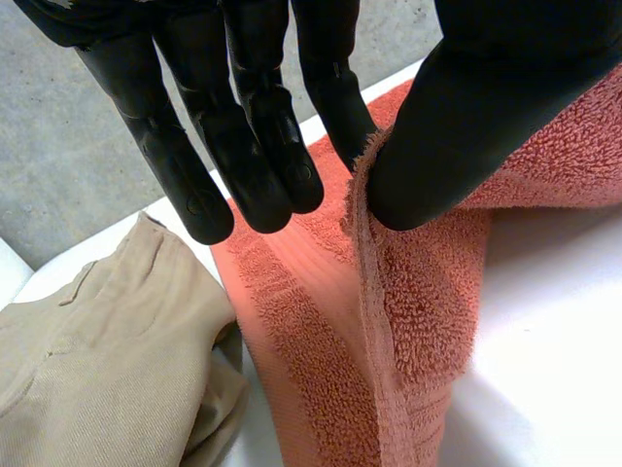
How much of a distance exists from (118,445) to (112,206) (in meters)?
0.574

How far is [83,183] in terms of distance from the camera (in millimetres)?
590

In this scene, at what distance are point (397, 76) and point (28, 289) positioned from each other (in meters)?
0.654

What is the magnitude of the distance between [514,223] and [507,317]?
63 mm

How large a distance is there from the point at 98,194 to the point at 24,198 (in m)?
0.101

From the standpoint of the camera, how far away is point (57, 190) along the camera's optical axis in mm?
582

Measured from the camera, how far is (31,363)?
167 millimetres

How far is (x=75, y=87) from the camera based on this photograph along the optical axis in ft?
1.781

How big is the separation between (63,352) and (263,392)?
0.287 ft

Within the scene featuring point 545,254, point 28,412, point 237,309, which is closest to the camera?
point 28,412

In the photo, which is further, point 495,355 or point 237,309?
point 237,309

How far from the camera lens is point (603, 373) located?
0.126 metres

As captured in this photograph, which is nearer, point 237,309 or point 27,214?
point 237,309

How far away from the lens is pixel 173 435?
0.402 feet

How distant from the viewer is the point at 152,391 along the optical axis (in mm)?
133

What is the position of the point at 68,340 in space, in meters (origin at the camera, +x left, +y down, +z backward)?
(0.108, 0.046, -0.168)

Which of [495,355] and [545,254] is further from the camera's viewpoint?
[545,254]

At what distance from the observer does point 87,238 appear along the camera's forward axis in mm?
620

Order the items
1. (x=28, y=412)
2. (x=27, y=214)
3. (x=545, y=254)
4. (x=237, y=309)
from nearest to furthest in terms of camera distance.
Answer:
(x=28, y=412)
(x=545, y=254)
(x=237, y=309)
(x=27, y=214)

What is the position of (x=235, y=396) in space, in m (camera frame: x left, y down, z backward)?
(0.032, 0.068, -0.162)

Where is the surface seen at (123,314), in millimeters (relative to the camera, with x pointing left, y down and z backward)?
(95, 40, -192)

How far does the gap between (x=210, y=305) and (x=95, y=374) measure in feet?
0.231

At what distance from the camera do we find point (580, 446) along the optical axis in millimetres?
112
